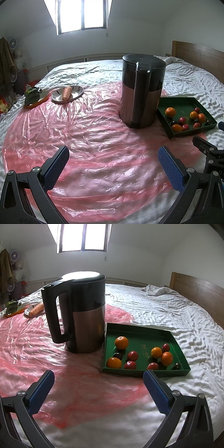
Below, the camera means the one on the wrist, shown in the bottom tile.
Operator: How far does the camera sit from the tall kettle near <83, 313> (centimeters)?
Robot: The depth is 24.8 centimeters.
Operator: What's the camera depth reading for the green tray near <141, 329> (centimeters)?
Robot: That's 43.8 centimeters.
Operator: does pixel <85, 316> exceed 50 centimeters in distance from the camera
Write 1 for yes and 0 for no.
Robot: 0
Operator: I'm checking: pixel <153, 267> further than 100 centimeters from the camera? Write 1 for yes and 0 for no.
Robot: 1
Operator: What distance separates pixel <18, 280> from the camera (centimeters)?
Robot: Around 128.6 centimeters.
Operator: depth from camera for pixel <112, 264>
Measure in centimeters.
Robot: Maybe 164.0 centimeters.
